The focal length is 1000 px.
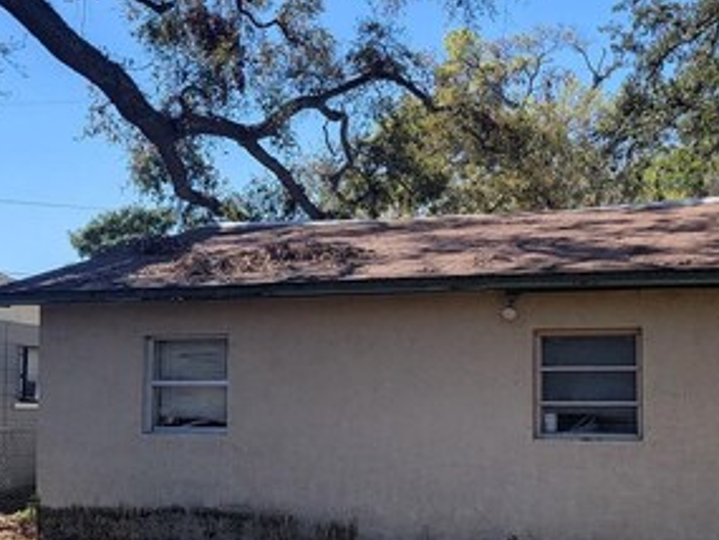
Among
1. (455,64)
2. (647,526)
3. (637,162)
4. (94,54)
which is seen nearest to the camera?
(647,526)

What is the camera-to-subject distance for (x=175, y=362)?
11179 millimetres

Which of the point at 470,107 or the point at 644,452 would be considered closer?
the point at 644,452

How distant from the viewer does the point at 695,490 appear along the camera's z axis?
8607 millimetres

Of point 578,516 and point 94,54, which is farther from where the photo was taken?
point 94,54

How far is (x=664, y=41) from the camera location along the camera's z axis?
48.2 feet

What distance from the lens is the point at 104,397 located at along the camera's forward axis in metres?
11.3

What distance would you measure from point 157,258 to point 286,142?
5700 mm

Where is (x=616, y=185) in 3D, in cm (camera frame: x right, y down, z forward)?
(538, -174, 2091)

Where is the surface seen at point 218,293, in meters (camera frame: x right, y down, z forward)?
(-1.45, 0.26, 10.40)

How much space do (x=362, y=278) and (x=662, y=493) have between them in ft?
11.3

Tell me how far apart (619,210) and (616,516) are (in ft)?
14.1

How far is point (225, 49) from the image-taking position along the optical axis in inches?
604

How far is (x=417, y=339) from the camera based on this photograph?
9891mm

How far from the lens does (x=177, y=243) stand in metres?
13.1

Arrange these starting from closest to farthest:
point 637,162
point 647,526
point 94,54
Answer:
point 647,526
point 94,54
point 637,162

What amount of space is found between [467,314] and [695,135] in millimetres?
7451

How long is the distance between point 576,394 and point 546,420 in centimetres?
37

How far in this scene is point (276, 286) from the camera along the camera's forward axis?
1012 cm

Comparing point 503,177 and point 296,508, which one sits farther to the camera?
point 503,177

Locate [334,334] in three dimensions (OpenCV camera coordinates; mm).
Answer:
(-253, 674, 10306)

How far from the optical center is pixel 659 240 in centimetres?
960

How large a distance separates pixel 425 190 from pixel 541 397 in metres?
12.0
